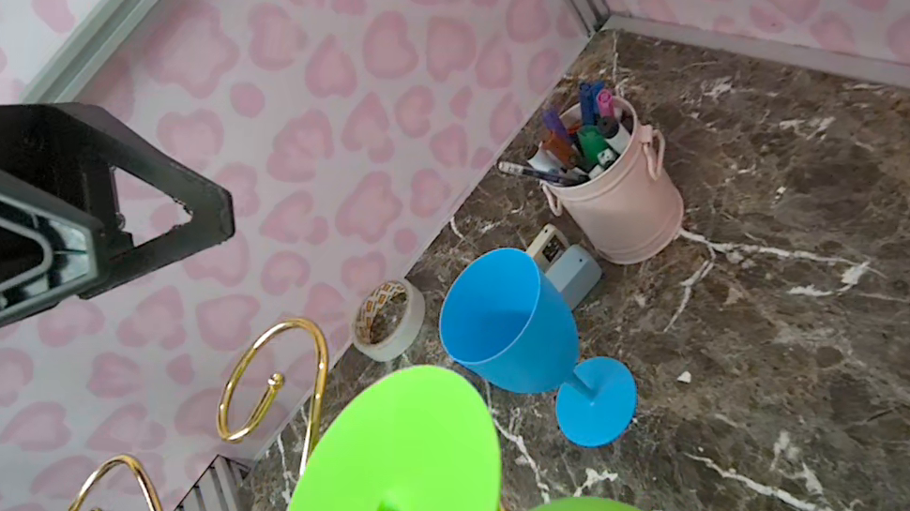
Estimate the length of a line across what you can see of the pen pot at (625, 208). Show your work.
Real size ~ 9.7 cm
Edge pixels: (585, 233), (664, 147)
Size in pixels = sqrt((664 - 585)**2 + (233 - 147)**2) = 117 px
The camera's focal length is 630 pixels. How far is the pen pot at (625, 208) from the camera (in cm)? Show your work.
Distance from the camera = focal length * real size / size in pixels = 630 * 9.7 / 117 = 52.2 cm
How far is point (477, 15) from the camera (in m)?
0.77
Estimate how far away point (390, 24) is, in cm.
72.1
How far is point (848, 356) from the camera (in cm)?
44.1
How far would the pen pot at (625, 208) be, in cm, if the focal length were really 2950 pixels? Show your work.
Distance from the camera = focal length * real size / size in pixels = 2950 * 9.7 / 117 = 244.6 cm
